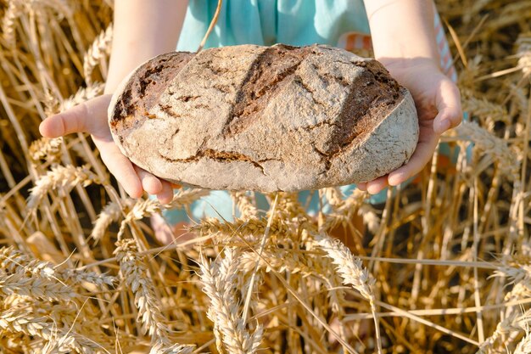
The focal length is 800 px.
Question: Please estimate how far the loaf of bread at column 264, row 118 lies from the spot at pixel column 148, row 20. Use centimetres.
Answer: Looks like 24.1cm.

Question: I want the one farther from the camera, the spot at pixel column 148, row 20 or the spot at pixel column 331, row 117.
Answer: I think the spot at pixel column 148, row 20.

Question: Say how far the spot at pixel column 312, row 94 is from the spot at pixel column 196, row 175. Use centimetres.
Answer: ~12.6cm

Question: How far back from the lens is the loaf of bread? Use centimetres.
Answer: Approximately 70.6cm.

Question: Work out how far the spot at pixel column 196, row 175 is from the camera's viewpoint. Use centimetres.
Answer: I'd say 71.6cm.

